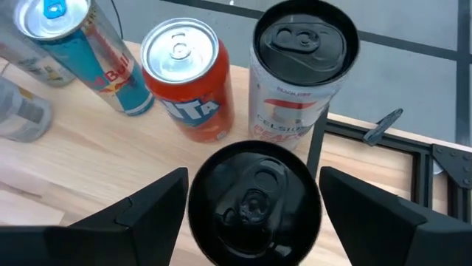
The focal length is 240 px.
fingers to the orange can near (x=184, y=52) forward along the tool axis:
7.6 centimeters
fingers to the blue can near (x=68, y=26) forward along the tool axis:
8.1 centimeters
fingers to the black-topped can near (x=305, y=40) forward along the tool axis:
3.6 centimeters
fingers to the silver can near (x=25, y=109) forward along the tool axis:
14.4 centimeters
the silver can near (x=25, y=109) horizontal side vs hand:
left
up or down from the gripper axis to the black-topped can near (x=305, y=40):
up
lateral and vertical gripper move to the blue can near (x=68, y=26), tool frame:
left by 12.4 centimeters; up by 6.8 centimeters
